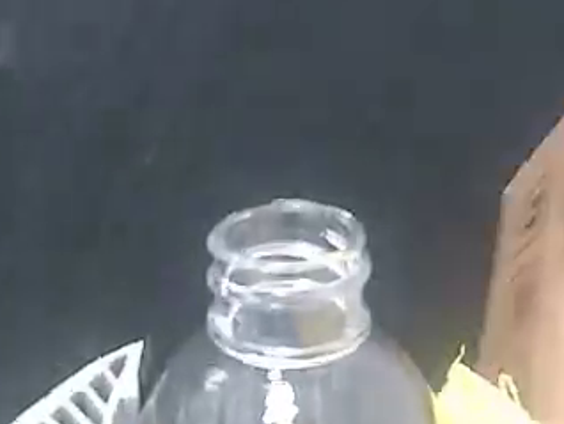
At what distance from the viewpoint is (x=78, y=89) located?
0.300 meters

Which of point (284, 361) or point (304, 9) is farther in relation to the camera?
point (304, 9)

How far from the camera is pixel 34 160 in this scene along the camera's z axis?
0.926ft

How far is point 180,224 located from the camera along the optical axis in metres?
0.280

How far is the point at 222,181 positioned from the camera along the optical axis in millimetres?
291

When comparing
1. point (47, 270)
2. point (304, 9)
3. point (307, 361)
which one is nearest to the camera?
point (307, 361)

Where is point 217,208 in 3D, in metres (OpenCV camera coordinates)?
(-0.023, -0.001, 0.286)

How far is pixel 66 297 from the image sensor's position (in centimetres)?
26.0

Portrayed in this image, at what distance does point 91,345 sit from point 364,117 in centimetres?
13.7

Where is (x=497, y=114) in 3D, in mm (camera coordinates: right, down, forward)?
(86, -39, 329)

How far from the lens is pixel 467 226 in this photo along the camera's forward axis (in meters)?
0.300

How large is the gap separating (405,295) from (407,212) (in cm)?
3.4

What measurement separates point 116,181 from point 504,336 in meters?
0.141

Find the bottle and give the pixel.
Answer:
[286, 279]

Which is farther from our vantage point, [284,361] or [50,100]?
[50,100]

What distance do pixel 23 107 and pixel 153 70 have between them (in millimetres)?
51

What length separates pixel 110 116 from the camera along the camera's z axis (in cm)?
29.7

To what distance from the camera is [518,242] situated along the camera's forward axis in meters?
0.276
